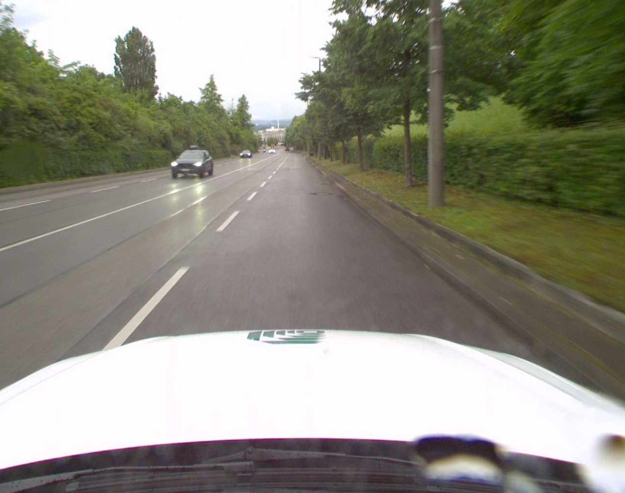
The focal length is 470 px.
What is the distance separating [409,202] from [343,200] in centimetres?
470

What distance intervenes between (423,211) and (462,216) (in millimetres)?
1032

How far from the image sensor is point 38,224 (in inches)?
402

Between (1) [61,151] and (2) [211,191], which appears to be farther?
(1) [61,151]

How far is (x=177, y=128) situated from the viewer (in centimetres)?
4510

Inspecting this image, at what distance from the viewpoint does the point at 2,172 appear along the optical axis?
18.0m

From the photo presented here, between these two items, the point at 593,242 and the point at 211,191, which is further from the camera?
the point at 211,191

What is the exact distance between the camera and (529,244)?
234 inches

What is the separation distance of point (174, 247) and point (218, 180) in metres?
17.8

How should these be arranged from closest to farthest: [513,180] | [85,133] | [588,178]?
1. [588,178]
2. [513,180]
3. [85,133]

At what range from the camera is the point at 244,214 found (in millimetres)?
11813

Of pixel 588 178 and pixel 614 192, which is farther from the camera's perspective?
pixel 588 178

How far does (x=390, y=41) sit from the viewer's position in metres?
11.4

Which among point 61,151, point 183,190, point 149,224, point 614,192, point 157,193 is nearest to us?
point 614,192

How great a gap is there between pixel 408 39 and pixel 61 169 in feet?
63.5

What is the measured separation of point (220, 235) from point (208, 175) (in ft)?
73.6

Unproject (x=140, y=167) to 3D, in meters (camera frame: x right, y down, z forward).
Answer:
(-13.06, -5.85, 34.48)

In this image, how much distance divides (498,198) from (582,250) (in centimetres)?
390

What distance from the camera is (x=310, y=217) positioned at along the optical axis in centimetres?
1120

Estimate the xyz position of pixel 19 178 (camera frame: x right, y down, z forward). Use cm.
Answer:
(-1251, -280, 1920)

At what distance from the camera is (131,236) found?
875cm

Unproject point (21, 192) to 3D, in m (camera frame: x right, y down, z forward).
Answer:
(-11.40, -2.04, 17.70)

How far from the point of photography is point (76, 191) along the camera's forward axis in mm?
18513
